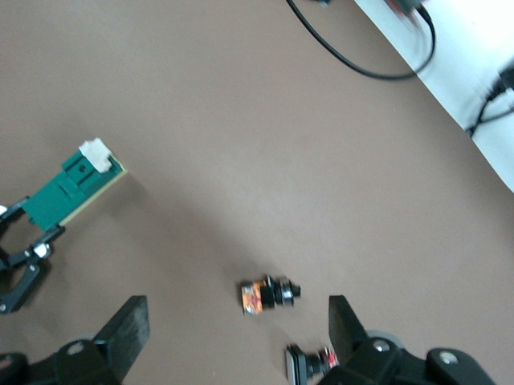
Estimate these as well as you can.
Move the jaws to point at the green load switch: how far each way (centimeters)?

18.3 centimetres to the left / 6.4 centimetres up

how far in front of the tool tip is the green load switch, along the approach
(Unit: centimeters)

about 20.9 centimetres

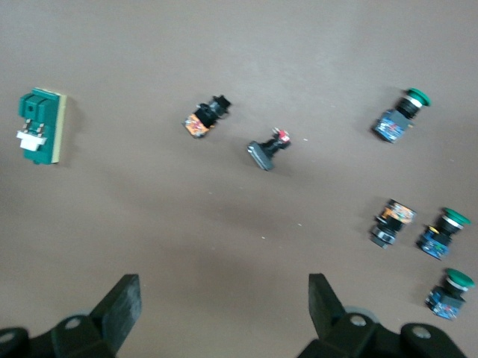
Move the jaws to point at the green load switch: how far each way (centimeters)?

29.7 centimetres to the left / 13.9 centimetres up

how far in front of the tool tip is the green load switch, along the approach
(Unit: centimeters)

about 30.4 centimetres

